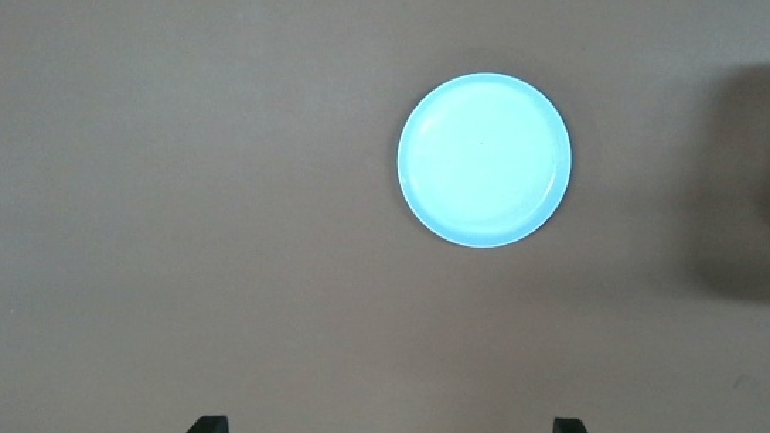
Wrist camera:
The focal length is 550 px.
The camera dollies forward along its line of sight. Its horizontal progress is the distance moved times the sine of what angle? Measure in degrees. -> 11°
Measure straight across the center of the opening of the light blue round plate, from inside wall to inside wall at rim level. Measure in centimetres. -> 17 cm
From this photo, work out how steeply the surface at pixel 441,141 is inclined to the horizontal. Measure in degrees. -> 1°
